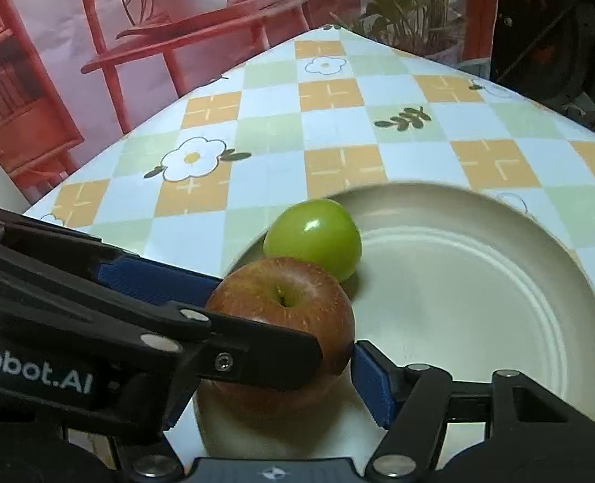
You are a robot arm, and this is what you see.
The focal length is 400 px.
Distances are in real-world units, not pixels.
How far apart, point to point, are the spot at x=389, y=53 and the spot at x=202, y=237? 28.7 cm
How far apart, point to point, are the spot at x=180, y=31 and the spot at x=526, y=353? 74.0 cm
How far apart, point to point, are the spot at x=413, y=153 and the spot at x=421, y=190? 6.7 cm
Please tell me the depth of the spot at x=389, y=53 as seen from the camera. 39.1 cm
